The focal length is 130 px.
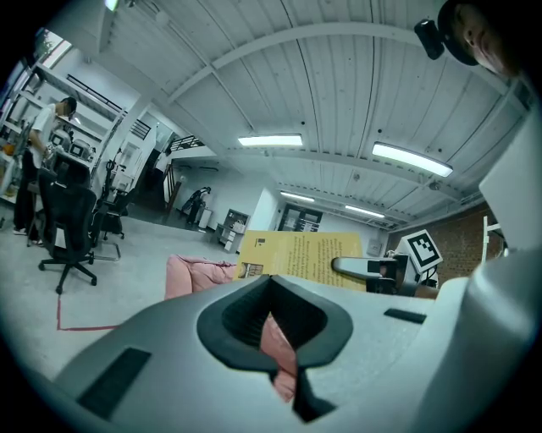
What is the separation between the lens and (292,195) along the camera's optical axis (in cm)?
432.7

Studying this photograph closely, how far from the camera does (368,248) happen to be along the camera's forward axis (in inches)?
173.48

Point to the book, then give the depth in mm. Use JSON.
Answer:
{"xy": [292, 253], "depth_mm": 236}

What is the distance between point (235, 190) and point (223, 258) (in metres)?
2.37

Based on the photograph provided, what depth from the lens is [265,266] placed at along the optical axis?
0.761 ft

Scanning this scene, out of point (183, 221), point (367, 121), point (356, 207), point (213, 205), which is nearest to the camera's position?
point (367, 121)

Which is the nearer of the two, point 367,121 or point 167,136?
point 367,121

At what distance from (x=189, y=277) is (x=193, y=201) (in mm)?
4398

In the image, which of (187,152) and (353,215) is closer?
(187,152)

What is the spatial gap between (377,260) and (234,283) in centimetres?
21.3

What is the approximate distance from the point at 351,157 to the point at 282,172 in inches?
83.26

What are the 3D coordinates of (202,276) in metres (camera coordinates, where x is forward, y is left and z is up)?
(0.558, 0.325, -0.316)

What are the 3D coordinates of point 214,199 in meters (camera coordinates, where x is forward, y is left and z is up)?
(4.545, 1.997, 0.544)

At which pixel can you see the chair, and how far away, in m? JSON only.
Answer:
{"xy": [191, 275], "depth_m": 0.529}

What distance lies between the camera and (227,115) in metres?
2.08

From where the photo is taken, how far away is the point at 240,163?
401.9cm

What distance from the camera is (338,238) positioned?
0.23 metres

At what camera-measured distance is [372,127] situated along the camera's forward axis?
4.266ft

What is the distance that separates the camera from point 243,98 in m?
1.61
